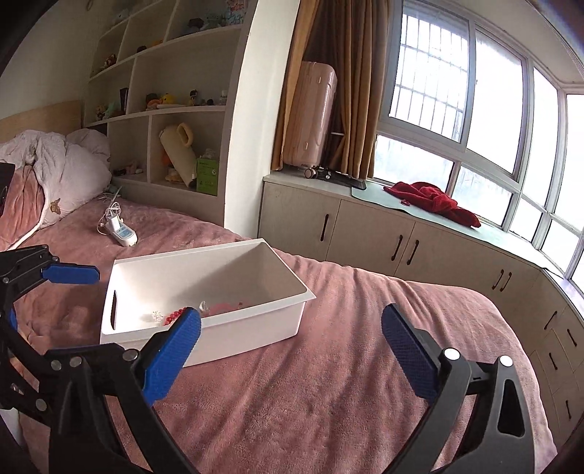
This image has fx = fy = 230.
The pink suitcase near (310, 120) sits 100.5 cm from the camera.
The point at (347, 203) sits 94.2 cm from the camera.
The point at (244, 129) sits 66.8 cm from the camera.
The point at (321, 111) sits 98.1 cm from the camera.
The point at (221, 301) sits 39.5 cm from the camera.
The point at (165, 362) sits 7.0 cm from the camera.
